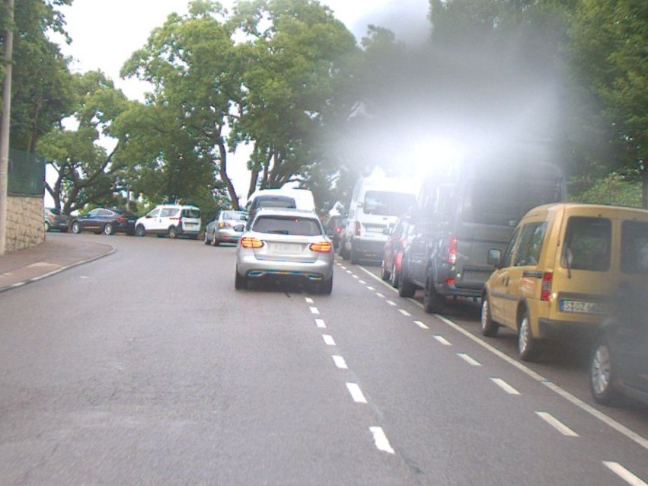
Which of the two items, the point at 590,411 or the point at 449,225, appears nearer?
the point at 590,411

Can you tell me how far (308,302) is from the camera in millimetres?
20233

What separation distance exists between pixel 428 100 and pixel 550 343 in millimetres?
13037

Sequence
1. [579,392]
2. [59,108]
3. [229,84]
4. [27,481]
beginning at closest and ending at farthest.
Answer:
[27,481] < [579,392] < [59,108] < [229,84]

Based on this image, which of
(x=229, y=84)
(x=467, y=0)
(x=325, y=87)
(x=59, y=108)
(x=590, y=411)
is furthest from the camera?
(x=229, y=84)

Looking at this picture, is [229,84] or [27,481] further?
[229,84]

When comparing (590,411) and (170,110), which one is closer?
(590,411)

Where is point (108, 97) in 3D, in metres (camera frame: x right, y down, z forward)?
(-13.68, -8.78, 77.68)

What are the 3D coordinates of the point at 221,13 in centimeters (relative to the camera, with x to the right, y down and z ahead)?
(-601, -1277, 7132)

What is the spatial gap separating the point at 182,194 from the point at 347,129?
12.3m

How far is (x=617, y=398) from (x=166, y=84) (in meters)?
62.2

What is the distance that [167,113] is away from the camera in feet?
223

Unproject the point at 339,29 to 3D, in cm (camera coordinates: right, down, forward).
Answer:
(93, -1187, 7132)

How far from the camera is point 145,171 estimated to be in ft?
246

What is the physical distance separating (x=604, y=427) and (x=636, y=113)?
9388 millimetres

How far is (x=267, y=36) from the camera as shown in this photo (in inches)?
2687

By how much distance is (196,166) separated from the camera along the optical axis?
75.1m

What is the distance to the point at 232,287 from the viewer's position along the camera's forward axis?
22.9 m

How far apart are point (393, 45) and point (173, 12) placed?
13.7 meters

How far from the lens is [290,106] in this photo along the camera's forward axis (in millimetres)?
71386

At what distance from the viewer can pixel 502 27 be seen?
25277 mm

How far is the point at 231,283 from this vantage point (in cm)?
2407

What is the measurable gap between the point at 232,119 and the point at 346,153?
745 cm
